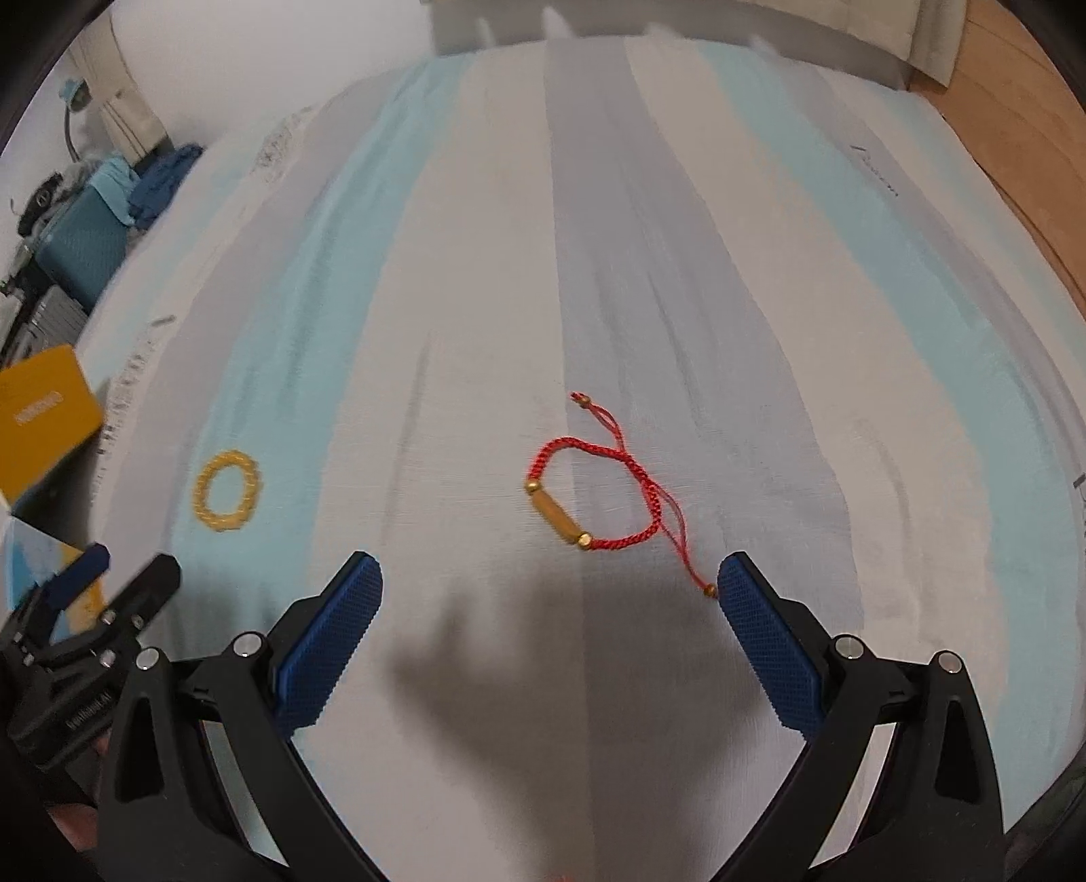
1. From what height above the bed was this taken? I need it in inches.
7.8
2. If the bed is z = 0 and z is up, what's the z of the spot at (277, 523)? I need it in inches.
0.0
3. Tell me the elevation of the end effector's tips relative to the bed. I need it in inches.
2.6
